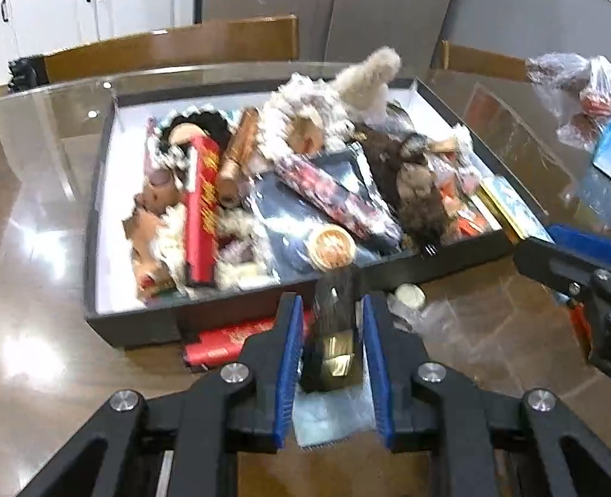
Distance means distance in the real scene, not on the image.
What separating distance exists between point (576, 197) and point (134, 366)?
17.82 inches

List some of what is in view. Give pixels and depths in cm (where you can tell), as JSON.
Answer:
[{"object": "light blue packet", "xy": [328, 423], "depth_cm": 18.2}, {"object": "gold band", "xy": [334, 334]}]

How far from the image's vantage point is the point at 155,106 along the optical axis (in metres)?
0.289

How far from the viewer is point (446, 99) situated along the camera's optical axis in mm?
421

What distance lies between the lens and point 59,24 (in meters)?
1.086

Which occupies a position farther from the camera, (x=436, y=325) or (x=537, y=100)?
(x=537, y=100)

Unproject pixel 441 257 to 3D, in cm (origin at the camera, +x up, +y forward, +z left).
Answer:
(-0.7, 21.5, -8.4)

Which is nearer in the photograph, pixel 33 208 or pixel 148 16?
pixel 33 208

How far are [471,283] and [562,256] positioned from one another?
0.421 ft

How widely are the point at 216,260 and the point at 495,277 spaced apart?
0.663ft

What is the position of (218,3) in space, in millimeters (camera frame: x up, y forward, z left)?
(763, 943, 296)

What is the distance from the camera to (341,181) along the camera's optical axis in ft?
0.683

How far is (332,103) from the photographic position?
232 millimetres

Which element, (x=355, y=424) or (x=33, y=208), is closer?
(x=355, y=424)

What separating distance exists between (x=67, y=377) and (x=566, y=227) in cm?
28.3

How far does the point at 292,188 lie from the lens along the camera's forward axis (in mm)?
204

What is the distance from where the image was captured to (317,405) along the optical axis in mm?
188

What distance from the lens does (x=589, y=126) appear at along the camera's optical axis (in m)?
0.475
